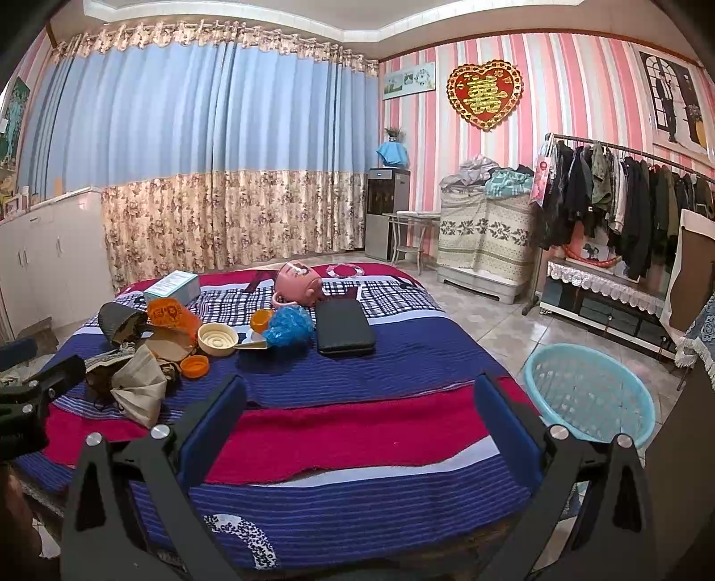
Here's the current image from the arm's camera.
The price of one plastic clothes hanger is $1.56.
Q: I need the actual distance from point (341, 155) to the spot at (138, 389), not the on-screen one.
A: About 304 cm.
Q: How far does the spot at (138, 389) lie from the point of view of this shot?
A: It's about 21 cm away.
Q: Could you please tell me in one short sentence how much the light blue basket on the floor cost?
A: I can't tell from the photo how much the basket cost.
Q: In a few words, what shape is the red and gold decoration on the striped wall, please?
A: A heart shape
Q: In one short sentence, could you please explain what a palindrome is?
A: A palindrome is a word or phrase that reads the same forwards and backwards.
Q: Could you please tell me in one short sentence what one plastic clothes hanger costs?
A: One plastic clothes hanger costs $1.56.
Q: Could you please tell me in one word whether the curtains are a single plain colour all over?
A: No
